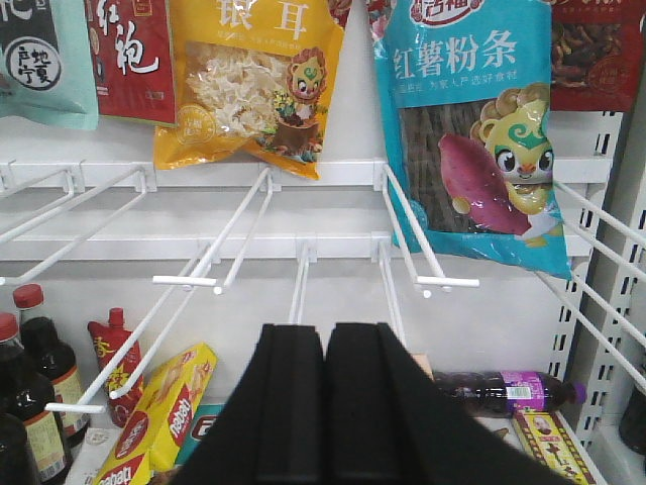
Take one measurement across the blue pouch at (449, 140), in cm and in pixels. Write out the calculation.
Real size ≈ 17.0 cm
Edges: (385, 145), (544, 133)
Size in pixels = √((544 − 385)² + (145 − 133)²) = 159 px
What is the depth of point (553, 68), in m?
0.515
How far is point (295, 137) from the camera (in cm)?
54.3
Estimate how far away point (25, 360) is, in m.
0.569
